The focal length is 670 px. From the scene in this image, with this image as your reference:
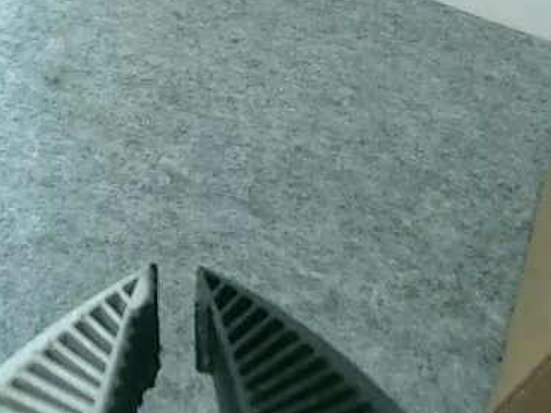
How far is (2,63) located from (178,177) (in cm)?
9.9

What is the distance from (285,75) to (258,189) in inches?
3.26

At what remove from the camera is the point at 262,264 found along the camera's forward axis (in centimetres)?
24.6

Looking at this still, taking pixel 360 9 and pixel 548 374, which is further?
pixel 360 9

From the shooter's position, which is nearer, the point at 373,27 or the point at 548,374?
the point at 548,374

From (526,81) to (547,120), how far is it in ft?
0.107

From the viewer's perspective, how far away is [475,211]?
11.72 inches

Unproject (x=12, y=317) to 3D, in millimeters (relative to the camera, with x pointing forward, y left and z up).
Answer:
(210, 83, -35)

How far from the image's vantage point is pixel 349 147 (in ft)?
0.995

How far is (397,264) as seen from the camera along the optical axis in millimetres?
263

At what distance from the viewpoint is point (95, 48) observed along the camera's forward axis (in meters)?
0.312

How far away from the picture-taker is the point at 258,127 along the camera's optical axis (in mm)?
297

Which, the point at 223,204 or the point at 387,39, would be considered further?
the point at 387,39

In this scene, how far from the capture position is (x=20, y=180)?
24.5 cm

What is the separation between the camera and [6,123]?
263mm

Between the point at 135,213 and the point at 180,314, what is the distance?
0.147 feet

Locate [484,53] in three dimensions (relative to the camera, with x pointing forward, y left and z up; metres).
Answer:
(0.400, -0.122, 0.090)

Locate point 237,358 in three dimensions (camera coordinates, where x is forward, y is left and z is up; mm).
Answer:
(110, 6, -24)

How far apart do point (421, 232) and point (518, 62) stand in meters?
0.178

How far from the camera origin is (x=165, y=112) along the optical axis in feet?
0.949

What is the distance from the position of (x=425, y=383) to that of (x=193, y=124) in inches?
5.46
